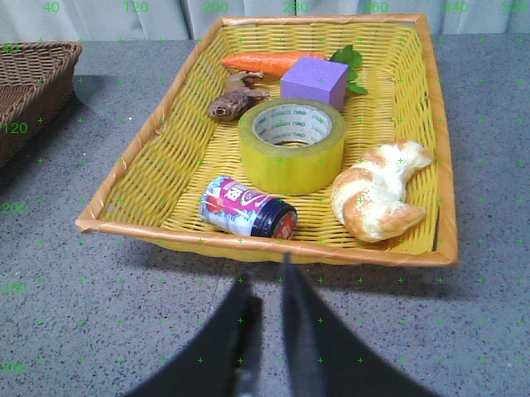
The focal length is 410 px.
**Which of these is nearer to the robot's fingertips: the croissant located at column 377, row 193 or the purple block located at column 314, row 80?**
the croissant

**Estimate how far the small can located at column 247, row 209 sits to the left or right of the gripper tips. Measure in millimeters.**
17 millimetres left

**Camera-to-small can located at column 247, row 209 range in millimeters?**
around 343 millimetres

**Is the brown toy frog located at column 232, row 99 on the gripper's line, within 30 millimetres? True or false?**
false

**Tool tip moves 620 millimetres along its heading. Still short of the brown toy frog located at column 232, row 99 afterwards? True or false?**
false

